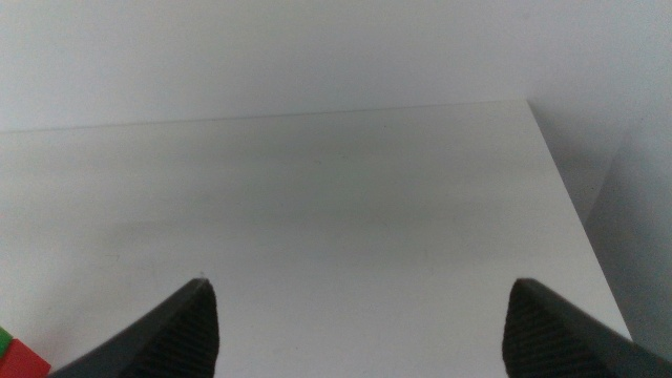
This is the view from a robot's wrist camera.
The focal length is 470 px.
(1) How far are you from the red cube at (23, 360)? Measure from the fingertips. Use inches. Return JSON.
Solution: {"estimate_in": 13.8}
